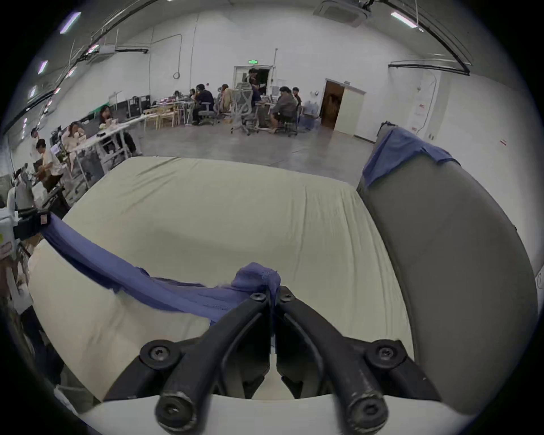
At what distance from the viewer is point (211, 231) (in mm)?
604

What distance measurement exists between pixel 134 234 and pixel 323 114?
7.053 meters

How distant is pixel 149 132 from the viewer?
3.456m

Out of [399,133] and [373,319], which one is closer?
[373,319]

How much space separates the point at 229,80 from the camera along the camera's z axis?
15.255 ft

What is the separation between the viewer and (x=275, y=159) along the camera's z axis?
2.532 meters

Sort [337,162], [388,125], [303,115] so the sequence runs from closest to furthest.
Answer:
[388,125]
[337,162]
[303,115]

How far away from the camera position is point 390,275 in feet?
1.742

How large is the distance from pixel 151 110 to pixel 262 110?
3.433 m

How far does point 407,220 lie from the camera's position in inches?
20.67

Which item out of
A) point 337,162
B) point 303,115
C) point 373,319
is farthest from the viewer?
point 303,115

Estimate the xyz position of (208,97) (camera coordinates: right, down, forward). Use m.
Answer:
(-1.691, -3.205, 3.290)

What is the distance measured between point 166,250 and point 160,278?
0.117 metres

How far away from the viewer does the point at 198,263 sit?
49.6 centimetres

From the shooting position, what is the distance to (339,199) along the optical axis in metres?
0.890

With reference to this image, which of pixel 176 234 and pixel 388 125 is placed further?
pixel 388 125

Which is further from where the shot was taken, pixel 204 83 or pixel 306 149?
pixel 204 83

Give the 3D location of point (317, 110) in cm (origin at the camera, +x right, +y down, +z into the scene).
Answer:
(174.0, -413.0, 515.8)

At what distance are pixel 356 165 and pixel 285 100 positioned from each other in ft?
7.220

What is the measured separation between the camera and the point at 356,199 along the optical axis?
3.029 feet

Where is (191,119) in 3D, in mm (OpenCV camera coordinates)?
(-2339, -2859, 3777)

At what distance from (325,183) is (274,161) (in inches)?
64.71

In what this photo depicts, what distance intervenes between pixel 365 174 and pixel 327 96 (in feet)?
20.481
